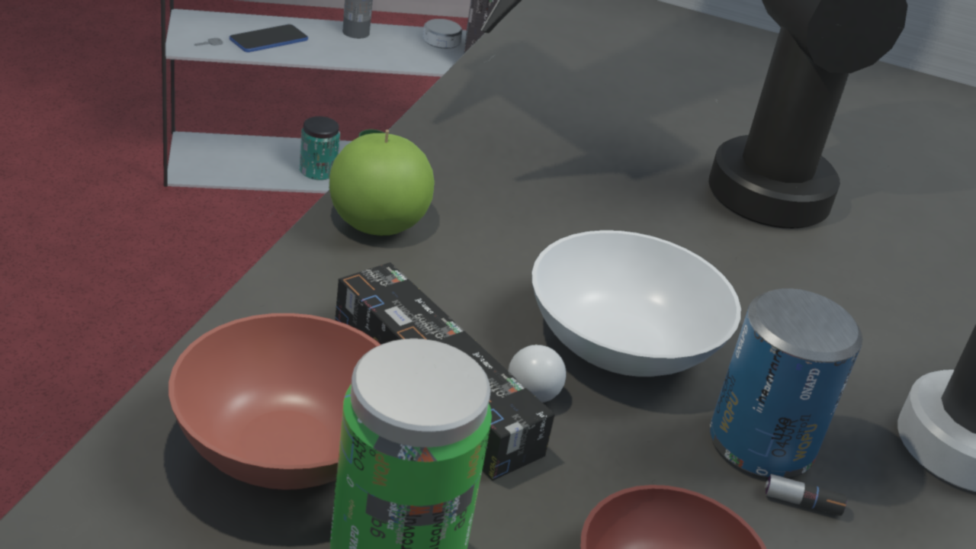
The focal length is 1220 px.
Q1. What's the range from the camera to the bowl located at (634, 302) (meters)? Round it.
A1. 0.95 m

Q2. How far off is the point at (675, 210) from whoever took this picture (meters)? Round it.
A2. 1.08 m

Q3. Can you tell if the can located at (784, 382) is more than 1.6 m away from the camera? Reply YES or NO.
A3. NO

